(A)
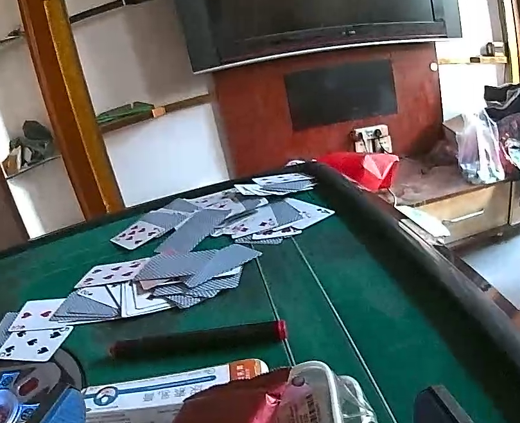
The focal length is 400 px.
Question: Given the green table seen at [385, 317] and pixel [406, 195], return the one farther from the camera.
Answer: Farther: pixel [406, 195]

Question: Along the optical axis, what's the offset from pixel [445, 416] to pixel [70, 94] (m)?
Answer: It's 1.30 metres farther away.

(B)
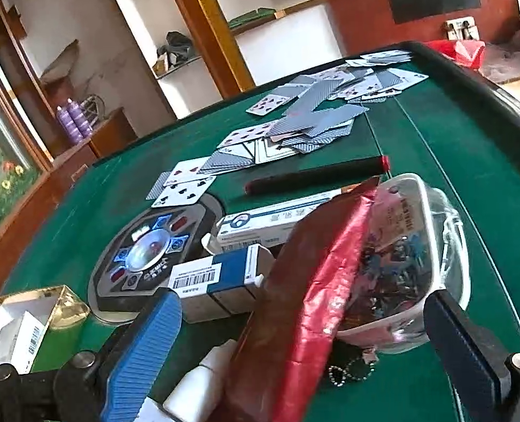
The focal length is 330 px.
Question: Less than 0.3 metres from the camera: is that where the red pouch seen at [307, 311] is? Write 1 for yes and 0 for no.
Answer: 1

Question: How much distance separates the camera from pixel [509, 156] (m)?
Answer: Depth: 0.22 metres.

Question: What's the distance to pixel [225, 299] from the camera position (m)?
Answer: Pixel [225, 299] sits about 0.22 metres away.

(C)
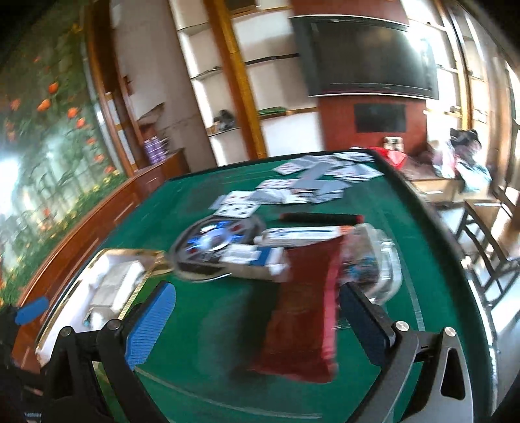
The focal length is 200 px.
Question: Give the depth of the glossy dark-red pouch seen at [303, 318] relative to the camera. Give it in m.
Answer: The glossy dark-red pouch seen at [303, 318] sits about 0.17 metres away.

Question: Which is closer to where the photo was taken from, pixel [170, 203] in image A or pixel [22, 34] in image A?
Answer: Pixel [170, 203] in image A is closest.

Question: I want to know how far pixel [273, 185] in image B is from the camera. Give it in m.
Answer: I'd estimate 0.33 metres.

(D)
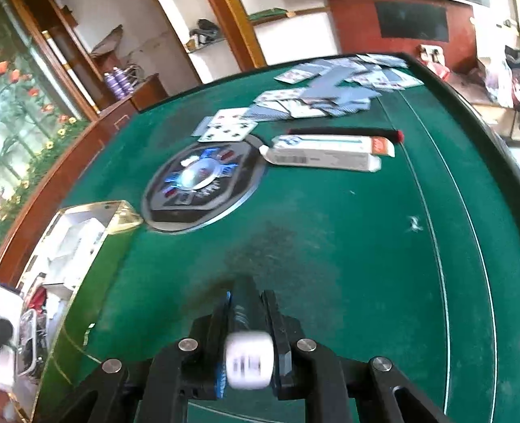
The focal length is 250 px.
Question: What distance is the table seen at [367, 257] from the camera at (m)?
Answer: Maybe 0.19 metres.

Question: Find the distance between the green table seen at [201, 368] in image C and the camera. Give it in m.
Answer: About 0.18 metres from the camera.

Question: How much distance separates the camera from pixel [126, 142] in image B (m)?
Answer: Depth: 1.76 metres.

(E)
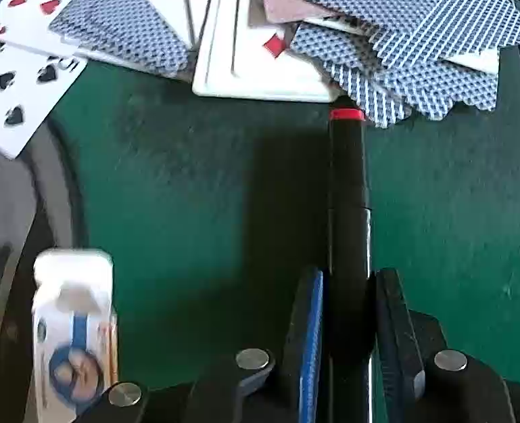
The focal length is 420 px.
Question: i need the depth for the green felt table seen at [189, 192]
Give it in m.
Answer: Depth: 0.15 metres.

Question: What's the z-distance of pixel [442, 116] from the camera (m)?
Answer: The depth is 0.15 metres.

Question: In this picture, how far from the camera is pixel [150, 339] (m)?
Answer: 0.14 metres from the camera.

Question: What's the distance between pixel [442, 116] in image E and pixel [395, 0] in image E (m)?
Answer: Estimated: 0.06 metres.

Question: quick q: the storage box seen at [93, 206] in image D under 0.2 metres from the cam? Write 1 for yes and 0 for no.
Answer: 0

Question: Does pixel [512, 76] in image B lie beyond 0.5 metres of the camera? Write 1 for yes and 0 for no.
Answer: 1

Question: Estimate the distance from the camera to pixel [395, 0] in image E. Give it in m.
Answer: The camera is 0.16 metres from pixel [395, 0] in image E.

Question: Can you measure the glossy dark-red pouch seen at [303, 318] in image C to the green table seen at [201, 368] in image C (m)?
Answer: 0.13 metres or so.

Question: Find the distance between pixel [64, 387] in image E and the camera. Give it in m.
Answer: Pixel [64, 387] in image E sits about 0.11 metres away.

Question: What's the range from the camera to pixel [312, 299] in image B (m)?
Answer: Roughly 0.15 metres.

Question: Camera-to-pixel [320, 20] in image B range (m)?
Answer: Somewhere near 1.39 metres.

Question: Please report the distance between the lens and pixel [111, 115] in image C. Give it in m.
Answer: Maybe 1.07 metres.

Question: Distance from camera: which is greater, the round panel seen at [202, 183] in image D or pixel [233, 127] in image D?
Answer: Pixel [233, 127] in image D is the more distant one.

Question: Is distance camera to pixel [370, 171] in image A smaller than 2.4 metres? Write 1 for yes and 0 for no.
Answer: 1

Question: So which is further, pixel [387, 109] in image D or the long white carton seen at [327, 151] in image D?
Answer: Pixel [387, 109] in image D is the more distant one.

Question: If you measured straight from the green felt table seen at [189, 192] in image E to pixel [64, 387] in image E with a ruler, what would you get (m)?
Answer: The distance is about 0.08 metres.

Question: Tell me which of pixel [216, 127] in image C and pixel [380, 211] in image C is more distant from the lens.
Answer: Probably pixel [216, 127] in image C.

